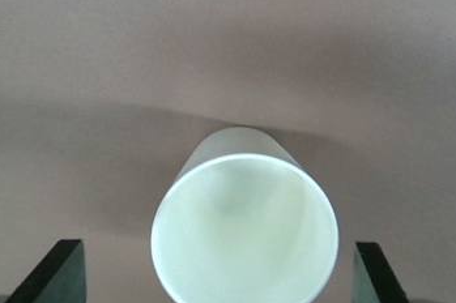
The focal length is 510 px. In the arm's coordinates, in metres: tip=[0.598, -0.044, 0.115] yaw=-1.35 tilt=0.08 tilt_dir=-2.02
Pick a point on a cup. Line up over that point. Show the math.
Cup: pixel (255, 197)
Spot straight below the gripper: (217, 164)
Offset right in the image: about 0.021 m
Offset up in the image: about -0.020 m
Image right, in the arm's axes = (cos(yaw), sin(yaw)) = (cos(-1.35), sin(-1.35)) = (0.219, -0.976)
Image up, in the arm's axes = (-sin(yaw), cos(yaw)) = (0.976, 0.219)
Move = offset right * image right + offset up * image up = 0.021 * (0.219, -0.976) + (-0.020) * (0.976, 0.219) = (-0.015, -0.025) m
New position = tip + move = (0.598, -0.044) + (-0.015, -0.025) = (0.583, -0.069) m
Length of the move = sqrt((-0.015)^2 + (-0.025)^2) = 0.029 m
Lined up already (within 0.02 m)? 0.029 >= 0.02, so no
